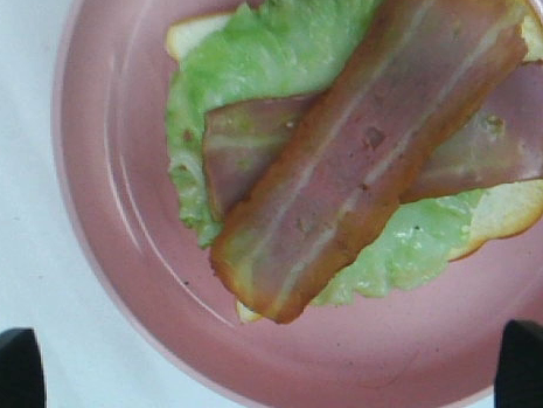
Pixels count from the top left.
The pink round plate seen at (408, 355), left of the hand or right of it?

Right.

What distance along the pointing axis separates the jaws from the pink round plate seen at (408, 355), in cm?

9.5 cm.

